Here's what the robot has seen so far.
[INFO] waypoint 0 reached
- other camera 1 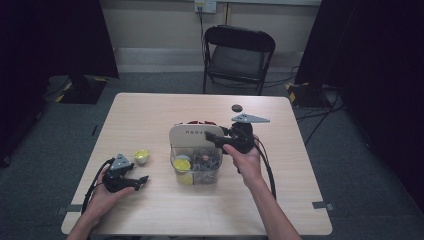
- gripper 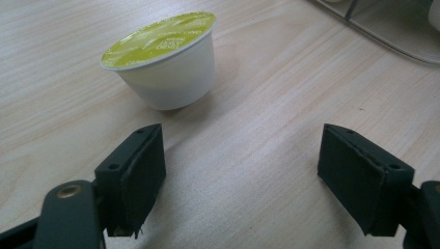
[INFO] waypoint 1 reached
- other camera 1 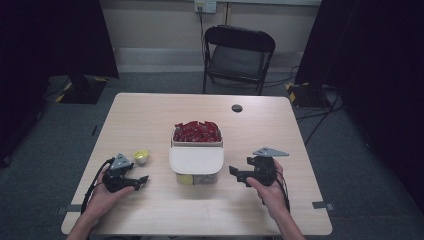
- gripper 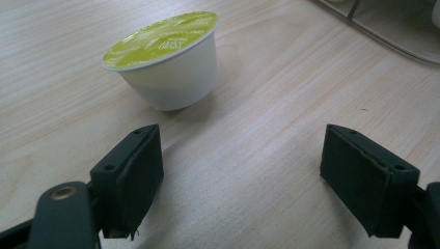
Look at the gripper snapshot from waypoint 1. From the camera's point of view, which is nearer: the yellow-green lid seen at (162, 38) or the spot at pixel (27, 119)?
Between the yellow-green lid seen at (162, 38) and the spot at pixel (27, 119), the one more in the foreground is the yellow-green lid seen at (162, 38).
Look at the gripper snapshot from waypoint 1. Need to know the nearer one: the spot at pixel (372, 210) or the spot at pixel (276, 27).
Of the spot at pixel (372, 210) and the spot at pixel (276, 27), nearest the camera position is the spot at pixel (372, 210).
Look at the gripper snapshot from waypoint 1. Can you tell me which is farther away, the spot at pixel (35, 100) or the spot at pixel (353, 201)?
Of the spot at pixel (35, 100) and the spot at pixel (353, 201), the one sitting further away is the spot at pixel (35, 100).
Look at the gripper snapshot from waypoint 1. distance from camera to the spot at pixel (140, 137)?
The distance between the lens and the spot at pixel (140, 137) is 8.1 cm.
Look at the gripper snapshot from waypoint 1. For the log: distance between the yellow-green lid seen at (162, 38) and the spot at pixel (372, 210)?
The yellow-green lid seen at (162, 38) and the spot at pixel (372, 210) are 9.6 cm apart.
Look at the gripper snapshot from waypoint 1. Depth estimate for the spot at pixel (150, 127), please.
Along the camera's viewing axis, the spot at pixel (150, 127) is 8.9 cm out.
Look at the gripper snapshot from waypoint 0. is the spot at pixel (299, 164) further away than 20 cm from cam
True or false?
false
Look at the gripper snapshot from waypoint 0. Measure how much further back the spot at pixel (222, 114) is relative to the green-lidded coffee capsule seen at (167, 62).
From the viewpoint, the spot at pixel (222, 114) is farther than the green-lidded coffee capsule seen at (167, 62) by approximately 3.5 cm.
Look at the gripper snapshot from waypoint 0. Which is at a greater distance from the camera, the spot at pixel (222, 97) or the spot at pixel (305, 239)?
Of the spot at pixel (222, 97) and the spot at pixel (305, 239), the one sitting further away is the spot at pixel (222, 97).
